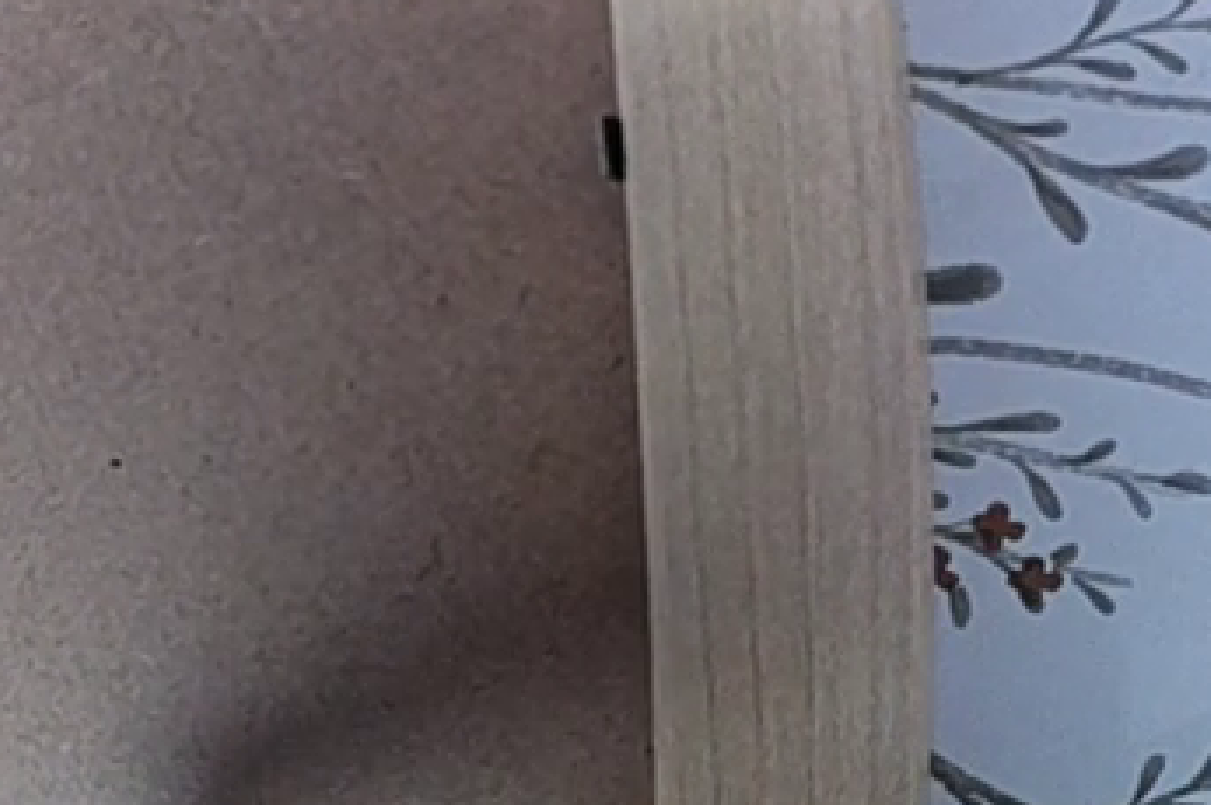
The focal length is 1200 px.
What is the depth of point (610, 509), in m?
0.095
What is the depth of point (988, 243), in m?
0.090
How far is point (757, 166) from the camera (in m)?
0.086
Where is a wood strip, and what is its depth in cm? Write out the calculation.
Pixel: (757, 40)
Opposite edges: (643, 378), (926, 362)
Span in the image = sqrt((926 - 643)^2 + (378 - 362)^2) = 283 px
Physical span ≈ 2.2 cm
Distance = focal length * physical span / span in the image = 1200 * 2.2 / 283 = 9.3 cm
